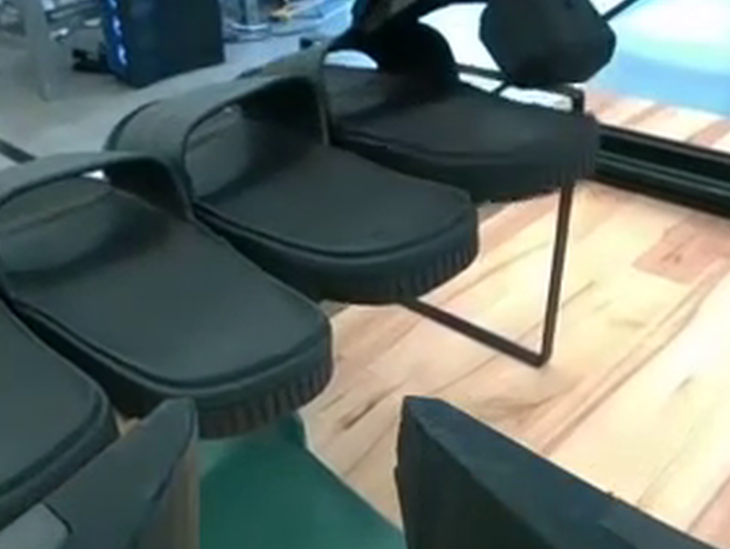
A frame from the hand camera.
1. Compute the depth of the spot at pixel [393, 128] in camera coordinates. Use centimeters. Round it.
I'd estimate 44 cm.
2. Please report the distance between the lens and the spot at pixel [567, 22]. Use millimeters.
Looks like 380 mm.
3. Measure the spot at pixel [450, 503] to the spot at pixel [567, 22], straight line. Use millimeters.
The distance is about 330 mm.
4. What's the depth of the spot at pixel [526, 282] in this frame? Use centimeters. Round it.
It's about 65 cm away.
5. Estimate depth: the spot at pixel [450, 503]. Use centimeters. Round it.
Its depth is about 9 cm.
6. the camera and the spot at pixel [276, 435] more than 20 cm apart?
Yep.
